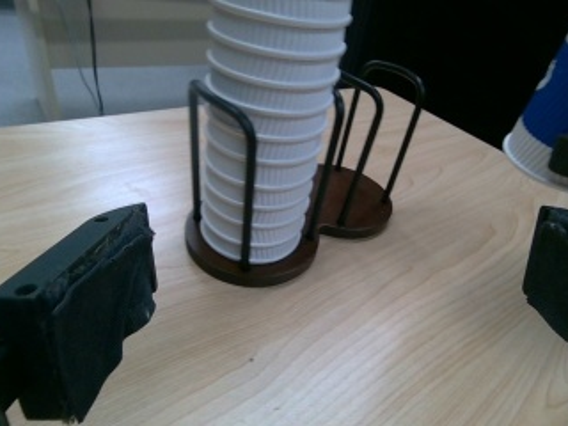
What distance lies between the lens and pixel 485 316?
0.288m

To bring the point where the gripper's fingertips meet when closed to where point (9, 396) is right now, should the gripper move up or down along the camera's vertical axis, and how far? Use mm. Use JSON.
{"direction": "down", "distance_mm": 20}

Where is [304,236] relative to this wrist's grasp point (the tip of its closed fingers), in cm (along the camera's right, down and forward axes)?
(0.2, 1.2, 19.9)

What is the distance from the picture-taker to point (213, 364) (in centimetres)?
22.8

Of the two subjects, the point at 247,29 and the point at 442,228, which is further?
the point at 442,228

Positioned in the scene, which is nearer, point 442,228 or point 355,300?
point 355,300

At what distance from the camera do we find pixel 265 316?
261 mm

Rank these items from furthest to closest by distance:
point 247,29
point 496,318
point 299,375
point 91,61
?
point 91,61
point 496,318
point 299,375
point 247,29

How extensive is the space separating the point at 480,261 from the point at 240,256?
0.219m

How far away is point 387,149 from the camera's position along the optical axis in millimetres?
495

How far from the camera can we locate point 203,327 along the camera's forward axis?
24.7 centimetres

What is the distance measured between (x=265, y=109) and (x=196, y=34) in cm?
152.0

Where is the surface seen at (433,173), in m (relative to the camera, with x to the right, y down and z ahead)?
(0.184, -0.049, 0.465)

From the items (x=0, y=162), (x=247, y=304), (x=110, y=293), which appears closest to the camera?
(x=110, y=293)

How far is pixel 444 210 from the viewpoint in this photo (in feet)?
1.320

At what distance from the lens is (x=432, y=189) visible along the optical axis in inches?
17.01

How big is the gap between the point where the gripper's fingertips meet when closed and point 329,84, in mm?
132

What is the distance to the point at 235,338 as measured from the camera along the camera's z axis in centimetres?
24.4

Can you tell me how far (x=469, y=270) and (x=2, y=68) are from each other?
2503 millimetres

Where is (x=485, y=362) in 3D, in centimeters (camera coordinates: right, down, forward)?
(13.7, 10.2, 25.5)

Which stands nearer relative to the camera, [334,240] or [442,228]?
[334,240]

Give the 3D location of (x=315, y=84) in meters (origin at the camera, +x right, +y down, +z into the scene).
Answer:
(0.017, -0.070, 0.210)

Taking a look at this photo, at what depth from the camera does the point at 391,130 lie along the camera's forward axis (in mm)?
551

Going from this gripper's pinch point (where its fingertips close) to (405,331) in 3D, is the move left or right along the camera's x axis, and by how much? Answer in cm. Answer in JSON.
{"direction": "right", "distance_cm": 7.1}

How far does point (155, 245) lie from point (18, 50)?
2.627 meters

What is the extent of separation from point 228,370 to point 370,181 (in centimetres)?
24.5

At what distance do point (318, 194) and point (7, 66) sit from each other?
2443mm
